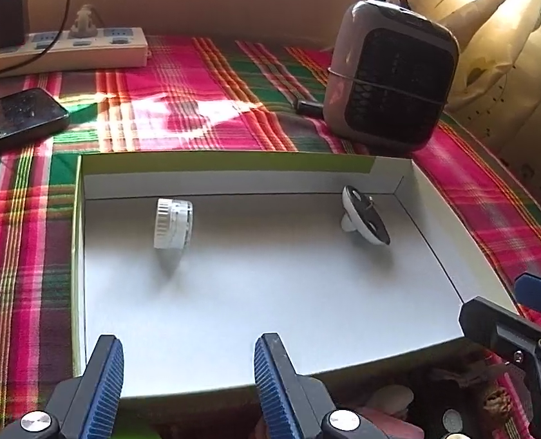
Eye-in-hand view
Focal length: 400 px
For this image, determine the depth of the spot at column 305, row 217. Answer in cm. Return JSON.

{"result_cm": 26.8}

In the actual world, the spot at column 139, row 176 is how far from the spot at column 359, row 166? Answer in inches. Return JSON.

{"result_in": 6.1}

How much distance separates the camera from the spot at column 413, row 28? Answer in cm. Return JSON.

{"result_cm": 30.0}

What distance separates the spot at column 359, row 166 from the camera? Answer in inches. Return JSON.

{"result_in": 11.3}

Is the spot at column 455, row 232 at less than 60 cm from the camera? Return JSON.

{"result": true}

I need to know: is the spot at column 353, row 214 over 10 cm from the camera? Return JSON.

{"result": true}

